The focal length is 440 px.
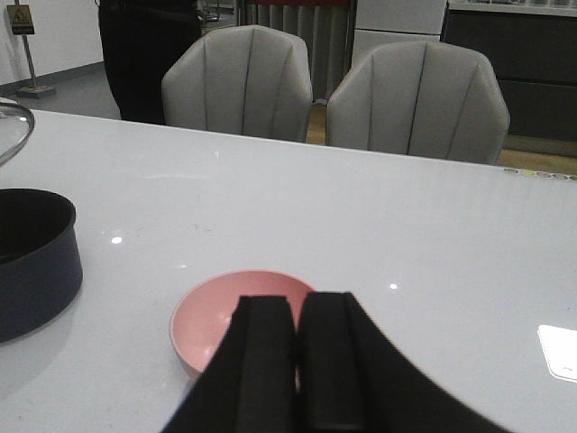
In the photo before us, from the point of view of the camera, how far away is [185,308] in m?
0.385

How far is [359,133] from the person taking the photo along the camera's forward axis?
1.242 metres

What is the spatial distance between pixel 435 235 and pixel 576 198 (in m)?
0.297

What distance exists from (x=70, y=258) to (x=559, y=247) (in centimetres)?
59.0

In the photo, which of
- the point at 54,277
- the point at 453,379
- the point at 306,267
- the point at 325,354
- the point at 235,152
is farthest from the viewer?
the point at 235,152

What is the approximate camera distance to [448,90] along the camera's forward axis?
46.33 inches

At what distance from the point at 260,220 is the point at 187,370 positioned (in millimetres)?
324

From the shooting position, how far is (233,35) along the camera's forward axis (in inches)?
53.83

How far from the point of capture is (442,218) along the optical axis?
2.131 feet

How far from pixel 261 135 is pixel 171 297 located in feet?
3.175

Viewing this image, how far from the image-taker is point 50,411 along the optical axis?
34.9 cm

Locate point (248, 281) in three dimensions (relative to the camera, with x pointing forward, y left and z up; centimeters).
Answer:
(41.8, 3.5, -7.2)

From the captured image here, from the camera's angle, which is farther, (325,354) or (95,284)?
(95,284)

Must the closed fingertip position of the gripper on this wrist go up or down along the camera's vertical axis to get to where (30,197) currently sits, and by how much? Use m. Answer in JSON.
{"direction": "up", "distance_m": 0.042}

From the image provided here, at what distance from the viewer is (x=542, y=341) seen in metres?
0.435

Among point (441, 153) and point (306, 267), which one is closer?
point (306, 267)

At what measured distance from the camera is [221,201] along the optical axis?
0.679 m

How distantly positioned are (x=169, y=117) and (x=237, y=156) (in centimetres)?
60.3

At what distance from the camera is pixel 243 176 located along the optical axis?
2.511 feet

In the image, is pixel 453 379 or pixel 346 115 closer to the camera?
pixel 453 379

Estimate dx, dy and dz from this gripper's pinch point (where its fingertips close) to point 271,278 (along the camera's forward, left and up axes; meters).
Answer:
(0.303, 0.016, -0.037)

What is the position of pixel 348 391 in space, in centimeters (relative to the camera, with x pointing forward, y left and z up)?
(7.5, -1.1, -3.1)

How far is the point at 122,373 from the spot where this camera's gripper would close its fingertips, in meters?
0.324

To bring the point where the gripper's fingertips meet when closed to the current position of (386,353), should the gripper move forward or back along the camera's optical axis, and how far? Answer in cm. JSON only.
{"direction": "back", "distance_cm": 3.1}

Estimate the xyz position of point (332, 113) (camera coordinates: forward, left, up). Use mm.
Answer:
(1203, -126, 251)

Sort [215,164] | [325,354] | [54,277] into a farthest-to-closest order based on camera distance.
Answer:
[215,164]
[54,277]
[325,354]
